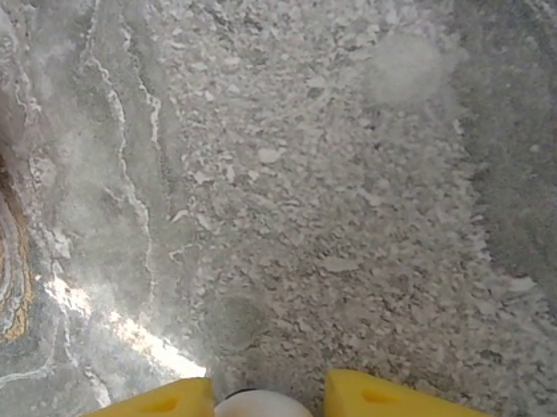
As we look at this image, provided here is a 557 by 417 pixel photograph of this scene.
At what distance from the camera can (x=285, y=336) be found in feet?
0.316

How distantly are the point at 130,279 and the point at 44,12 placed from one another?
56 mm

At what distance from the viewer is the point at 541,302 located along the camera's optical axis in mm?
84

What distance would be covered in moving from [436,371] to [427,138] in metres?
0.040

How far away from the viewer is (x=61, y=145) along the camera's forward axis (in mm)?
103

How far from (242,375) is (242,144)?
0.144 feet

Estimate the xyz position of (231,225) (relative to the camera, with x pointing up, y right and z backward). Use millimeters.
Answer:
(-3, -9, -96)

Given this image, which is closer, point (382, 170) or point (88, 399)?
point (382, 170)

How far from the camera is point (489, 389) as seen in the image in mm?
88

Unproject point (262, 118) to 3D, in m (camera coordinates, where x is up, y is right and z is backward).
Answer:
(0.016, -0.003, -0.092)

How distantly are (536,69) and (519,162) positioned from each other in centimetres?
1.4

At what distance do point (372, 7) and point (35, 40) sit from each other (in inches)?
2.62

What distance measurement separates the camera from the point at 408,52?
0.084 meters

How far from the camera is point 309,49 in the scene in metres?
0.088

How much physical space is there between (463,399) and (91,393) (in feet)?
0.244

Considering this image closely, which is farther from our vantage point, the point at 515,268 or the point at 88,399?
the point at 88,399

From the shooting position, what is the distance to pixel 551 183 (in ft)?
0.268

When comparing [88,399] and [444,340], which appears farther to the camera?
[88,399]

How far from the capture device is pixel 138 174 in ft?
0.327

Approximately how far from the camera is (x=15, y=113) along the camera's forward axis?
105 mm

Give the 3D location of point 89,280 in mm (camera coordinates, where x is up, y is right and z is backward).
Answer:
(-15, -39, -106)
